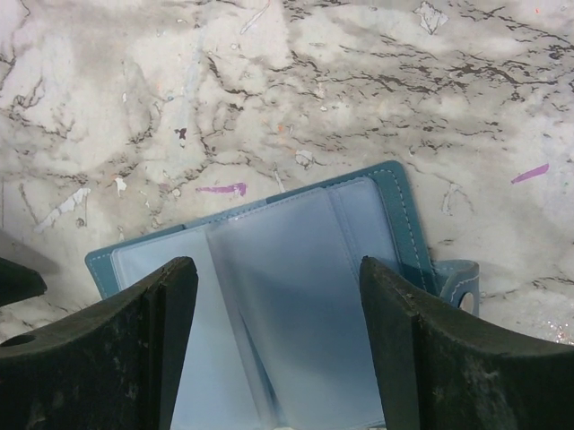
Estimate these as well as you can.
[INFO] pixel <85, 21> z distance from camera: 7.7 in.
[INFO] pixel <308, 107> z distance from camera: 6.2 in.
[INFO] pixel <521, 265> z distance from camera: 5.4 in.
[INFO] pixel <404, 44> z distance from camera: 5.6 in.
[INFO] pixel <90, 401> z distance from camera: 2.8 in.
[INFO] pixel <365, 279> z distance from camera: 5.4 in.
